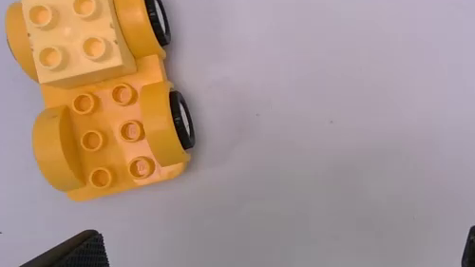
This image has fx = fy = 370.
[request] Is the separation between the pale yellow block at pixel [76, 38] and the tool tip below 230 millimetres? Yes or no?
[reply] Yes
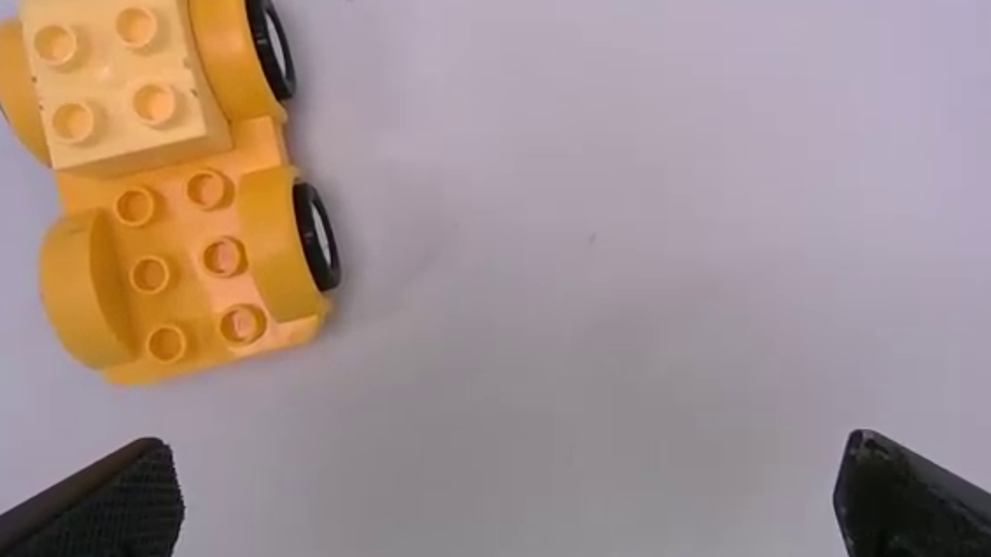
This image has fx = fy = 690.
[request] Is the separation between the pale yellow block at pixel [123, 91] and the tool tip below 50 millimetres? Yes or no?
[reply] No
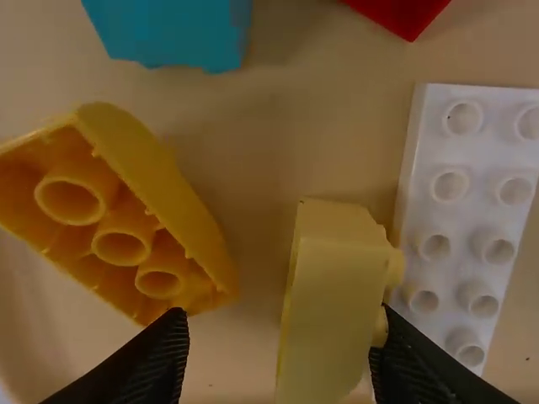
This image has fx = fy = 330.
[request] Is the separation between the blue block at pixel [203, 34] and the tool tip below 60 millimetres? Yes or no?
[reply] No
